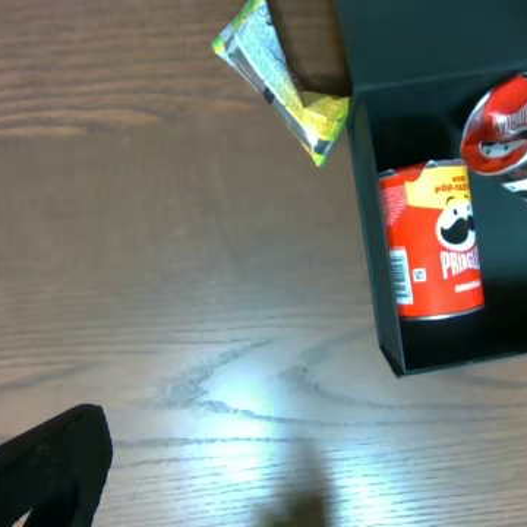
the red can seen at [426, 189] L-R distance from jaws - right 6.6 cm
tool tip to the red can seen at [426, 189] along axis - 22.4 cm
